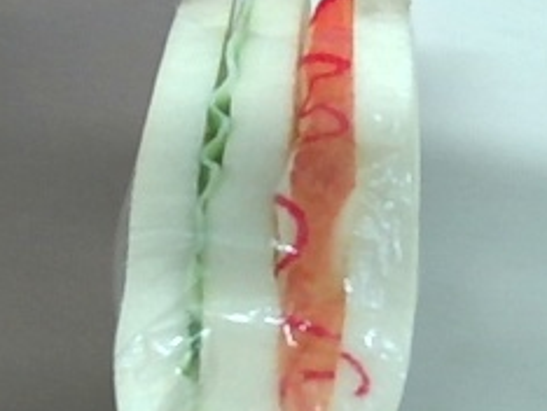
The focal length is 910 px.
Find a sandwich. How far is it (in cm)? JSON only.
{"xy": [267, 290], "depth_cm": 13.1}
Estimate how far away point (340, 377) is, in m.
0.13
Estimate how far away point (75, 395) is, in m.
0.31
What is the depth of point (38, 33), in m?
0.28
